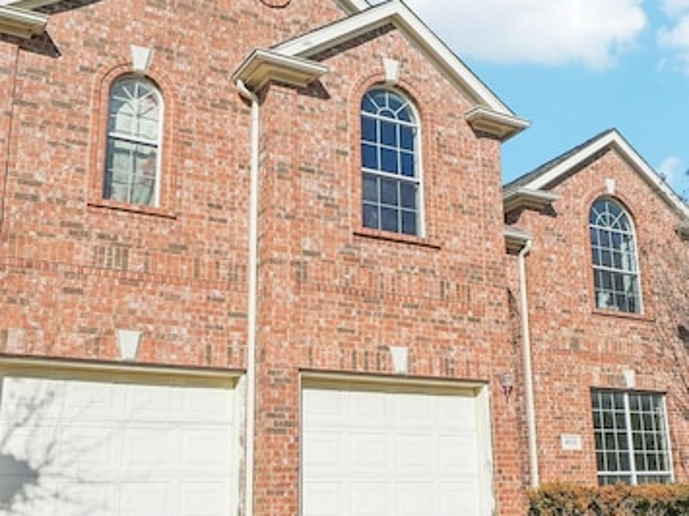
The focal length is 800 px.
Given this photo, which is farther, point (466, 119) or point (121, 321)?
point (466, 119)

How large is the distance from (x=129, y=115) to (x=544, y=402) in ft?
26.7

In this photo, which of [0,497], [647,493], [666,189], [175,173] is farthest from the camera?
[666,189]

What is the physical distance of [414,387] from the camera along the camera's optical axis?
35.6 ft

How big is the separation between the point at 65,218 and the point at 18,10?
256 cm

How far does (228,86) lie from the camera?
11.2m

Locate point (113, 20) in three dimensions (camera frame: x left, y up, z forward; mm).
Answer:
(2993, 3079, 10804)

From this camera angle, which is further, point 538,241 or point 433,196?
point 538,241

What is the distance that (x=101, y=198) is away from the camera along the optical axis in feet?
32.7

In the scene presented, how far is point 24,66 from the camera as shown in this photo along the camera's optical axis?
1003 centimetres

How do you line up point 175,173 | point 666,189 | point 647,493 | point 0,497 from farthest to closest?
point 666,189, point 647,493, point 175,173, point 0,497

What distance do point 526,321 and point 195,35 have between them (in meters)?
7.14

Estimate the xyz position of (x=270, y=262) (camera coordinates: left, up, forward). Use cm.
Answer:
(92, -7, 1012)

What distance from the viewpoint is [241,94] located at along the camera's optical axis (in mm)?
11248

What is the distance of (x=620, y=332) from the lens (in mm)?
14874

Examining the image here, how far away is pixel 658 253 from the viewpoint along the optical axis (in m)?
15.8

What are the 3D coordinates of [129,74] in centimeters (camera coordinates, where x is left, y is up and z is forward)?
(277, 236, 1068)

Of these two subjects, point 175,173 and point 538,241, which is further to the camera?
point 538,241

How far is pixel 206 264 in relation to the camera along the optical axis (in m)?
10.3

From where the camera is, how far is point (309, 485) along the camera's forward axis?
9743mm

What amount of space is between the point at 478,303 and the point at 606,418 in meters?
4.61

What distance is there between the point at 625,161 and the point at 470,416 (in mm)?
7631

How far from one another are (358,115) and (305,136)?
0.97 m
